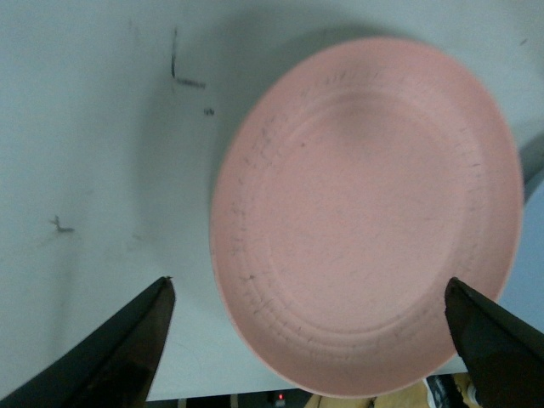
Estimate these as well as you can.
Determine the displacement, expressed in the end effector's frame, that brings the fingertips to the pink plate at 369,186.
Right 2.2in, down 1.3in, forward 5.1in
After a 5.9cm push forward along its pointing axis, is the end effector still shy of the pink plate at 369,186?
Yes
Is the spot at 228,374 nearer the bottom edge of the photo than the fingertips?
Yes
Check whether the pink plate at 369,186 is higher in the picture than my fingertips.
Yes
